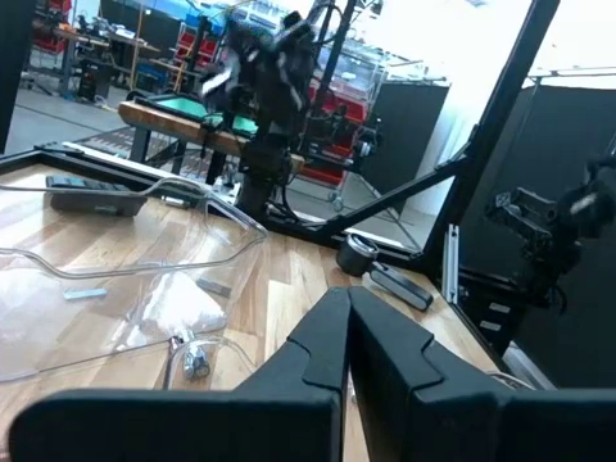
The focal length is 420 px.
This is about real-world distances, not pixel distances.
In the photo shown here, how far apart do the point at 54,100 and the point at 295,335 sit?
259.53 inches

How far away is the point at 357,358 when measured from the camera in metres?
0.089

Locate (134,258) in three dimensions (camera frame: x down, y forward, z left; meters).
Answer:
(0.034, 0.513, 0.215)

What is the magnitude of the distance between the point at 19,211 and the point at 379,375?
0.597m

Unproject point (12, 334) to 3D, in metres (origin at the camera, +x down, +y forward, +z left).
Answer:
(0.083, 0.334, 0.239)

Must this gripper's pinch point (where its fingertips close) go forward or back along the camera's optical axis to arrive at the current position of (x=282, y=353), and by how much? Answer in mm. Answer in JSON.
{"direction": "back", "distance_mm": 41}

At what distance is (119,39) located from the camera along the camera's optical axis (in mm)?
5236

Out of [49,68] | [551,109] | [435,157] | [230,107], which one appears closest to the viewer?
[230,107]

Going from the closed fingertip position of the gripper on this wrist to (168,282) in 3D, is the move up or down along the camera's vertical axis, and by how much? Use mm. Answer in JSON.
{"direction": "down", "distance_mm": 40}

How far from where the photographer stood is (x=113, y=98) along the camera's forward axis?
5.841 meters

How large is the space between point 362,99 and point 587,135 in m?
2.729

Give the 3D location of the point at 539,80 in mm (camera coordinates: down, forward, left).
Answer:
(-1140, 3109, -1750)

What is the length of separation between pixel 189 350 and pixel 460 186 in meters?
0.576

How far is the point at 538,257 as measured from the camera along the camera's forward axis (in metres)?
0.838

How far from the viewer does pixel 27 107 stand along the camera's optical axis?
4.874 m

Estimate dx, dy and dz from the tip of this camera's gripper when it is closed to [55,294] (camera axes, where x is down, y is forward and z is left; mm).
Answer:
(41, 288, 253)

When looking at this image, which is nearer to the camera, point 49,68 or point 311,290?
point 311,290

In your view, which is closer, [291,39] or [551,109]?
[291,39]

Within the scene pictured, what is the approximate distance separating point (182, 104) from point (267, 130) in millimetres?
1698

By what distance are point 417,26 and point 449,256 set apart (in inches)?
164.10

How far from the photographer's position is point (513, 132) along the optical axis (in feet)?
9.135

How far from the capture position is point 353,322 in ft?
0.282

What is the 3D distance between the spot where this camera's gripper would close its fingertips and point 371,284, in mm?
584

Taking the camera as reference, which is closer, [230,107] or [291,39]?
[291,39]

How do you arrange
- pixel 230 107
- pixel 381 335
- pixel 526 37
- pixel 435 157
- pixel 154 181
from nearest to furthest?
pixel 381 335 < pixel 526 37 < pixel 154 181 < pixel 230 107 < pixel 435 157

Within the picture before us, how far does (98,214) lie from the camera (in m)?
0.595

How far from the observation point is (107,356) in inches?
13.58
